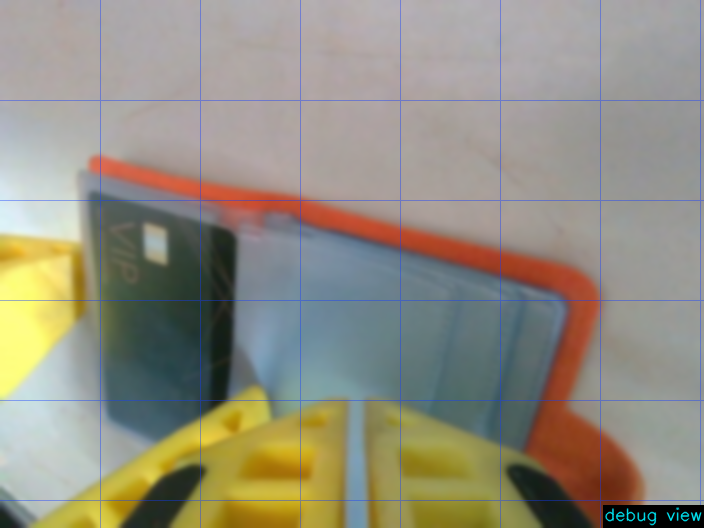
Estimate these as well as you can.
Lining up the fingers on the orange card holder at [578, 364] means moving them 4.4 cm to the right and 1.6 cm up.
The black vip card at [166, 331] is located 6.7 cm from the end effector's fingertips.
